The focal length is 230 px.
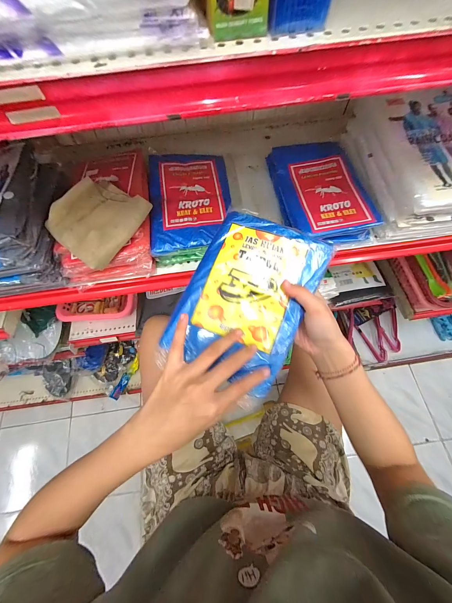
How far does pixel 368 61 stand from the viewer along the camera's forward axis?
16.6 centimetres

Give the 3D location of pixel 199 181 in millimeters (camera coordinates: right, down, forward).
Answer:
(-44, -201, 392)

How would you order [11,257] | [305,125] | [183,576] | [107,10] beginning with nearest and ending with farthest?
1. [107,10]
2. [183,576]
3. [11,257]
4. [305,125]

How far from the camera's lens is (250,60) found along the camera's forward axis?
16.0 centimetres

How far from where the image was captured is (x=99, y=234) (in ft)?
0.990

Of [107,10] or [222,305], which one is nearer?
[107,10]

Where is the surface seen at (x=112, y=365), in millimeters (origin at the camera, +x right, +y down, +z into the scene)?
(-461, 259, 954)

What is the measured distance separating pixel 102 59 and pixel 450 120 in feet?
1.625

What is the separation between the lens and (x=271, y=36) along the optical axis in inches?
6.39

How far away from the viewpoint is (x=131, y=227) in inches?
12.64

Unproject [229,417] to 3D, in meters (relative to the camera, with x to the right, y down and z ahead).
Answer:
(0.013, 0.467, 0.943)

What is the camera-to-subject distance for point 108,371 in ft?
3.097

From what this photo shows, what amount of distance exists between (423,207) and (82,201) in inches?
18.35

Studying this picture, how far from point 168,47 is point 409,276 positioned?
2.306 ft

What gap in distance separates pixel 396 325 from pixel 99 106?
1185 millimetres

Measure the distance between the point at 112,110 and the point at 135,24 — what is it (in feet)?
0.162

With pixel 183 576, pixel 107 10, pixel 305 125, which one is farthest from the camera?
pixel 305 125

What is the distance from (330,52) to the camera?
0.160 m

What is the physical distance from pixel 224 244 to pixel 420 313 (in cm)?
64.2

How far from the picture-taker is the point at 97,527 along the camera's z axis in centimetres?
87.1

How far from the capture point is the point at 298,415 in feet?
1.561

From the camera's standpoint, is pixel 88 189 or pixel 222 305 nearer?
pixel 222 305
